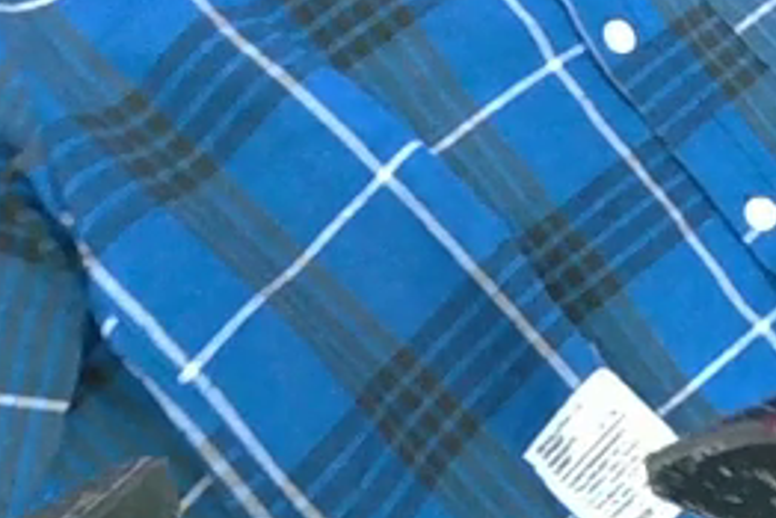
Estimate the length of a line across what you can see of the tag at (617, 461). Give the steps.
Real size ≈ 4.4 cm
Edges: (568, 512), (662, 417)
Apparent size = sqrt((662 - 568)^2 + (512 - 417)^2) = 134 px
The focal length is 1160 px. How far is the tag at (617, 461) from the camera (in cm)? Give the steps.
Distance from the camera = focal length * real size / apparent size = 1160 * 4.4 / 134 = 38.1 cm
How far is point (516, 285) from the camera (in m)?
0.378
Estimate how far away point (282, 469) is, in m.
0.348
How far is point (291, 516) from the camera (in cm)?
34.7
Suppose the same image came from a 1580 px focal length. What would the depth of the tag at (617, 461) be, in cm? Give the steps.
Distance from the camera = focal length * real size / apparent size = 1580 * 4.4 / 134 = 51.9 cm
